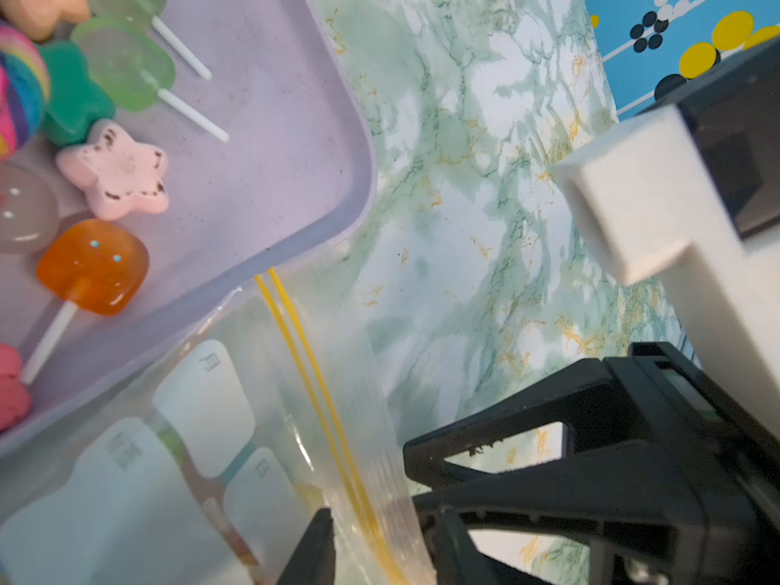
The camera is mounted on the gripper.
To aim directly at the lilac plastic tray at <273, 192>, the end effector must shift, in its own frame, up.
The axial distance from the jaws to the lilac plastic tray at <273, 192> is 79 millimeters.
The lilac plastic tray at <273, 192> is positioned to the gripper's left.
